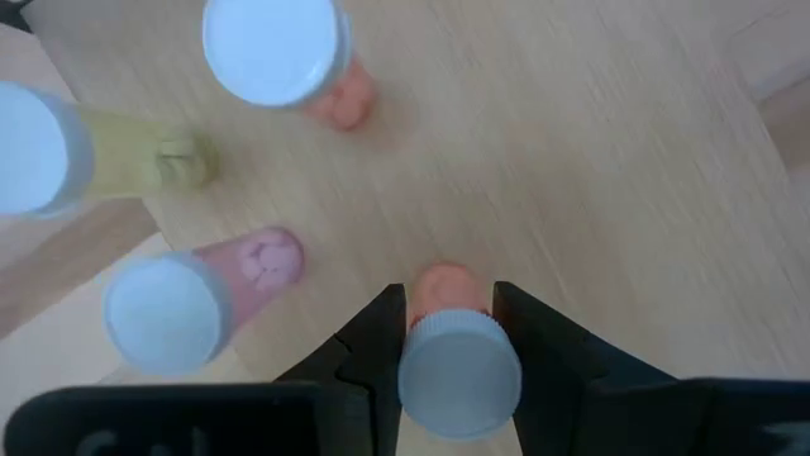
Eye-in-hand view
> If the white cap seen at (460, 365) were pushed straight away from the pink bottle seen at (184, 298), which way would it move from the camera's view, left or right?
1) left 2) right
2) right
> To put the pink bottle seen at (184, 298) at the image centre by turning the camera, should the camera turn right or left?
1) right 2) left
2) left
